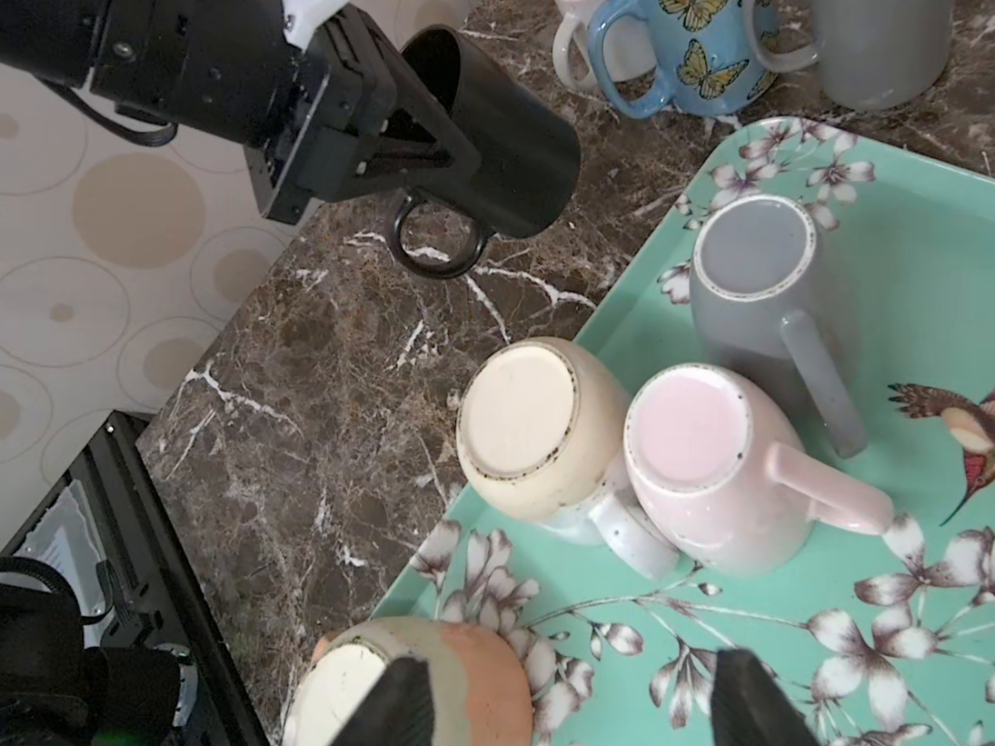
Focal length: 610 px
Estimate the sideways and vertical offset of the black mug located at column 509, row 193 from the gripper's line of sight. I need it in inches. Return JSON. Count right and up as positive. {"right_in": -1.4, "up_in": 0.1}
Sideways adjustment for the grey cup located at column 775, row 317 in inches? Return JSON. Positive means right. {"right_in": 3.4}
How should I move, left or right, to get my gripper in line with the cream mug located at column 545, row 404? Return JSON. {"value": "left"}
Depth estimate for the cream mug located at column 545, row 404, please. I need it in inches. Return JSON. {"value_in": 11.4}
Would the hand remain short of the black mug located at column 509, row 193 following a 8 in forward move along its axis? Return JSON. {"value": true}
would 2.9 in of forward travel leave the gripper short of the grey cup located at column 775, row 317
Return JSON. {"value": true}
